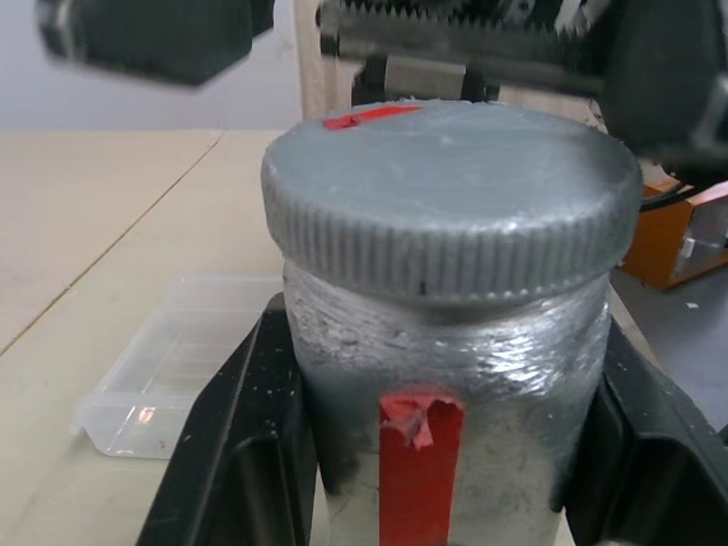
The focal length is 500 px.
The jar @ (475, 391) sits 6 centimetres from the camera.
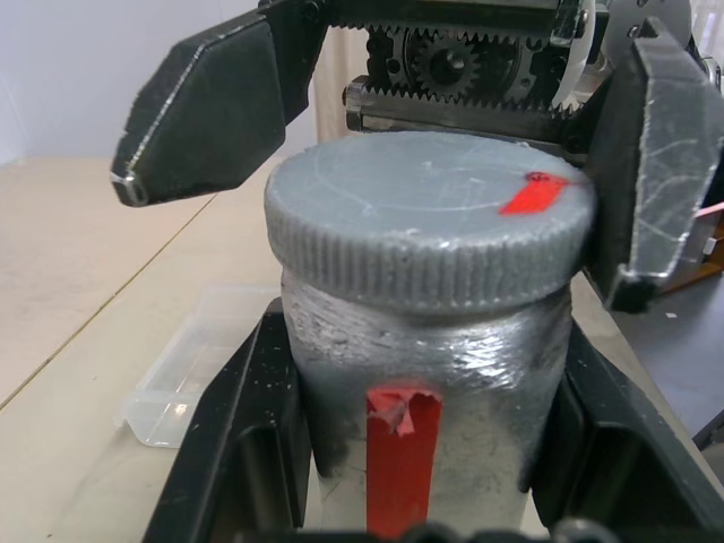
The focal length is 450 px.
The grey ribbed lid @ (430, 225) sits 5 centimetres from the camera.
